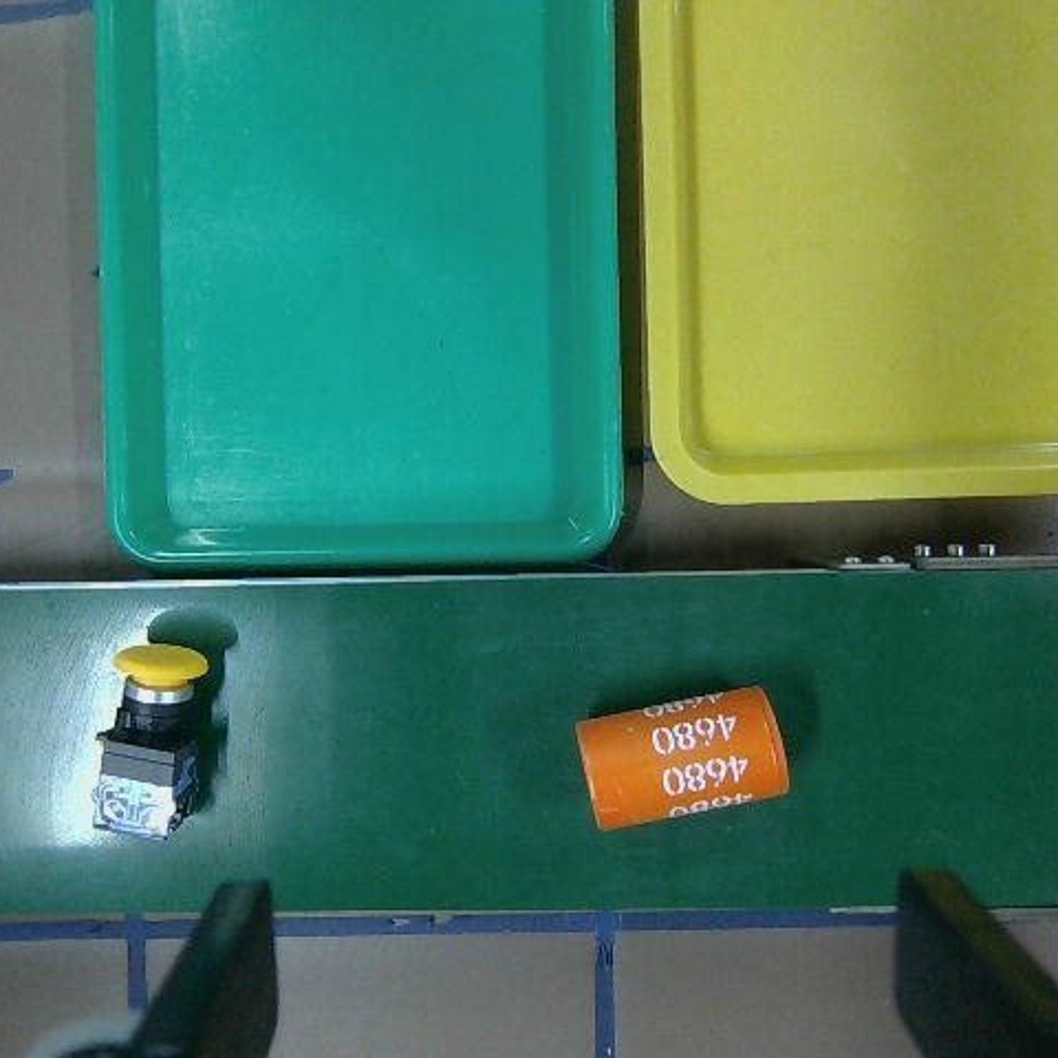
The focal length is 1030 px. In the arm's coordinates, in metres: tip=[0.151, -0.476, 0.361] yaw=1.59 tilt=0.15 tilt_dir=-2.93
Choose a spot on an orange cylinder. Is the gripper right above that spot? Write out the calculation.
Orange cylinder: pixel (691, 754)
Going straight down, the gripper lands at: (553, 681)
Offset right in the picture ≈ 0.056 m
Offset up in the picture ≈ -0.029 m
Picture right, in the arm's axes = (cos(yaw), sin(yaw)) = (cos(1.59), sin(1.59)) = (-0.019, 1.000)
Picture up, in the arm's axes = (-sin(yaw), cos(yaw)) = (-1.000, -0.019)
Move = offset right × picture right + offset up × picture up = 0.056 × (-0.019, 1.000) + (-0.029) × (-1.000, -0.019) = (0.028, 0.057) m
Goal = tip + move = (0.151, -0.476) + (0.028, 0.057) = (0.179, -0.419) m
Length of the move = √(0.028² + 0.057²) = 0.064 m
Lined up (within 0.02 m)? 0.064 ≥ 0.02, so no
